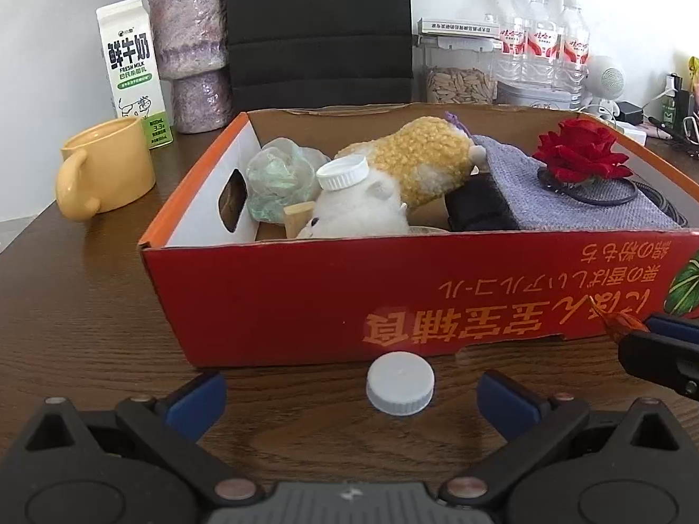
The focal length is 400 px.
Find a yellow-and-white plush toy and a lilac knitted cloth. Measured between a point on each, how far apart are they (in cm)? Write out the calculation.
Yellow-and-white plush toy: at (429, 156), depth ≈ 23.2 cm
Lilac knitted cloth: at (538, 208), depth ≈ 17.7 cm
Difference across the image ≈ 6.0 cm
Depth difference = 23.2 − 17.7 = 5.5 cm
Total distance = √(difference across the image² + depth difference²) = √(6.0² + 5.5²) = 8.1 cm
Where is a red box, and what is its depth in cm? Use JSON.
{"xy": [242, 299], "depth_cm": 15.2}
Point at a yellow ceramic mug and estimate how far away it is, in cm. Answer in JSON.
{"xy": [106, 170], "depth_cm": 31.8}
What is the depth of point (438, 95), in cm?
50.0
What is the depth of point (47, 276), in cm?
25.8
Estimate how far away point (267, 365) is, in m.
0.181
